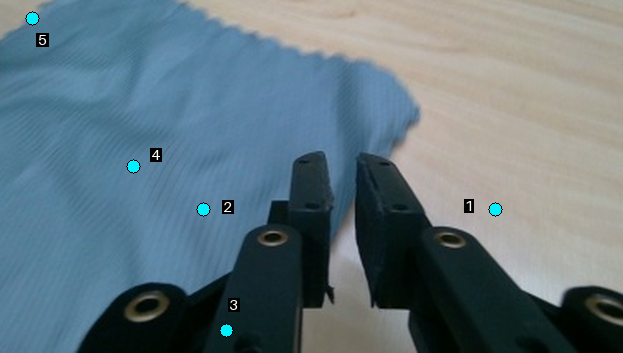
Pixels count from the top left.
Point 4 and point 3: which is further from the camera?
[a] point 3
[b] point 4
b
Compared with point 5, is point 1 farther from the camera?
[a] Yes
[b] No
b
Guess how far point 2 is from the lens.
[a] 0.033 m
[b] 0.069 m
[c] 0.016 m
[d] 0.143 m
d
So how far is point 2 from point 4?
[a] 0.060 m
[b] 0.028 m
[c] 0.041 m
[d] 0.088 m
c
